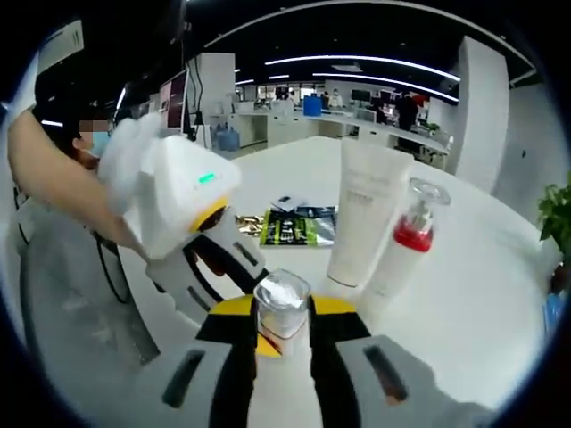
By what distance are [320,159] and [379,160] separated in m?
0.59

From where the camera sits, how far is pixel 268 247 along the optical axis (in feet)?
0.98

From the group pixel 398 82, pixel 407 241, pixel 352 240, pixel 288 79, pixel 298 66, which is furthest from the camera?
pixel 288 79

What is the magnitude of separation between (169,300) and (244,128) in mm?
3833

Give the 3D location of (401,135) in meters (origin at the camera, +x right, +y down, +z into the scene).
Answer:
(1.448, -0.958, 1.853)

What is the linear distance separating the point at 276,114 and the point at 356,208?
117.81 inches

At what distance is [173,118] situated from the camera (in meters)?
0.53

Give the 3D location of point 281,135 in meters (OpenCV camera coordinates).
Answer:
(-0.043, -1.227, 2.768)

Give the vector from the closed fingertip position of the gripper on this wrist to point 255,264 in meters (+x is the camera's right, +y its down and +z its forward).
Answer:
(-0.036, -0.011, 0.031)

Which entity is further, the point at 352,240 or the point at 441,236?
the point at 441,236

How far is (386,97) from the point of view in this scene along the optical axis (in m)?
3.49

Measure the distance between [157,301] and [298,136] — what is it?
2.77 meters

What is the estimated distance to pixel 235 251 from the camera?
0.490ft

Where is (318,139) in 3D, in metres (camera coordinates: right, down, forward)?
(0.197, -0.429, 1.022)

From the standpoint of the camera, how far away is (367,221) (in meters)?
0.15

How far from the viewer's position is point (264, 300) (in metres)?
0.10

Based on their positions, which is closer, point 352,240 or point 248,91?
point 352,240

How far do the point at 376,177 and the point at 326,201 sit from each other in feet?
0.94

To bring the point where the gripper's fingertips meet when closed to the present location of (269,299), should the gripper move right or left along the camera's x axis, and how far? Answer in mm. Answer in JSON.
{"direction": "left", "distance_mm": 19}

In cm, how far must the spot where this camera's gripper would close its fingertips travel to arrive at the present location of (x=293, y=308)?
3.4

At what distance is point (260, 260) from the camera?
0.16 m

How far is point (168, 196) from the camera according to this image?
72 millimetres

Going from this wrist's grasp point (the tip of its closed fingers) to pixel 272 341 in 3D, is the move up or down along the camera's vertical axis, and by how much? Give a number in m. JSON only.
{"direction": "down", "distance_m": 0.045}

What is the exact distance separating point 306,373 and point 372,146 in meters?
0.22

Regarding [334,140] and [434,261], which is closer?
[434,261]

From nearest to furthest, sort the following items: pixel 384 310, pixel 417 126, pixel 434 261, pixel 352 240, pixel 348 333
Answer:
1. pixel 348 333
2. pixel 352 240
3. pixel 384 310
4. pixel 434 261
5. pixel 417 126

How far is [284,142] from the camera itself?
9.215 ft
